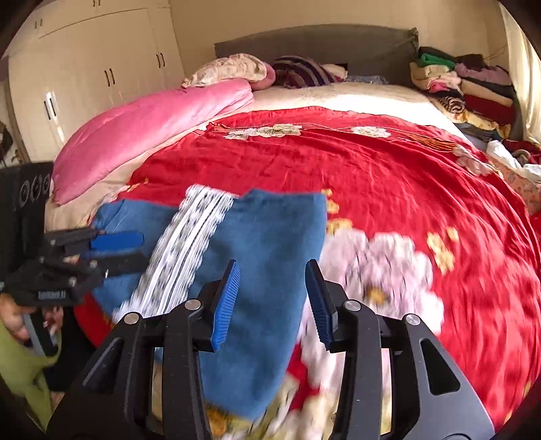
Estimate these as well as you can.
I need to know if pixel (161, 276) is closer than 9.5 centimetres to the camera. Nope
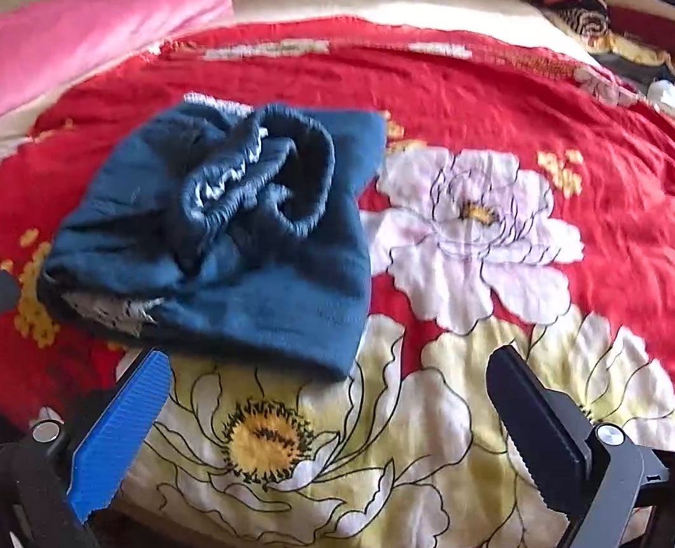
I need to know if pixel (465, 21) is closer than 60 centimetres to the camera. Nope
